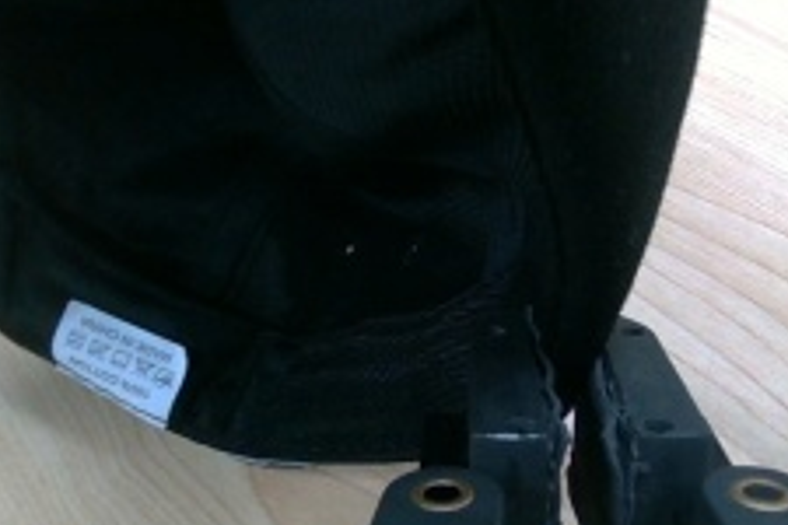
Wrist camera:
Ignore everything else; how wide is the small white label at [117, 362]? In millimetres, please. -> My estimate is 16 millimetres.
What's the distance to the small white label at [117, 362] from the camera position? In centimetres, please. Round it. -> Maybe 17 centimetres.
